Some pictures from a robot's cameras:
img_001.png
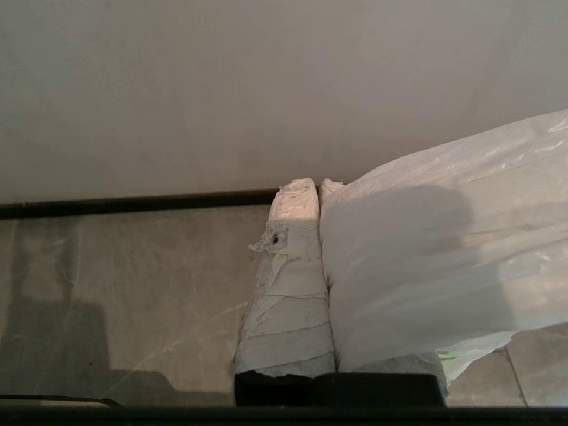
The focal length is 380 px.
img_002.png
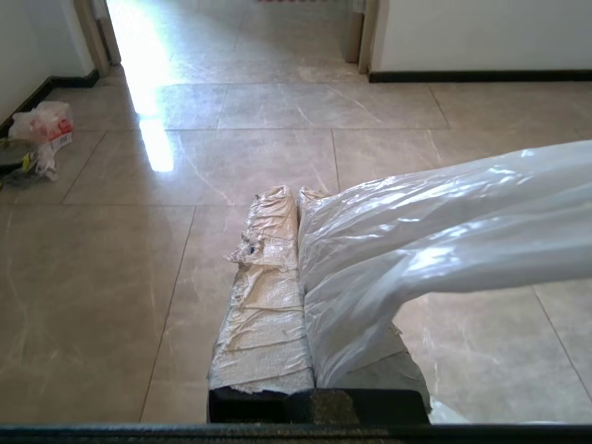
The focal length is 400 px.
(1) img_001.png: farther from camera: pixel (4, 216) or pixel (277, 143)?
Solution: pixel (4, 216)
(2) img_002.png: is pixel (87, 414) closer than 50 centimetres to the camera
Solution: No.
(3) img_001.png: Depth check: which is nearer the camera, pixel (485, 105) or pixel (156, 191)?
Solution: pixel (485, 105)
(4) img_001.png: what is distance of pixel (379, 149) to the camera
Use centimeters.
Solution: 79.2
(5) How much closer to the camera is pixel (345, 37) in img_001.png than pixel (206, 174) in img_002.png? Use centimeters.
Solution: 63.0
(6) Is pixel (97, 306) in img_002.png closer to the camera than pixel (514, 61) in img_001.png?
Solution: No.
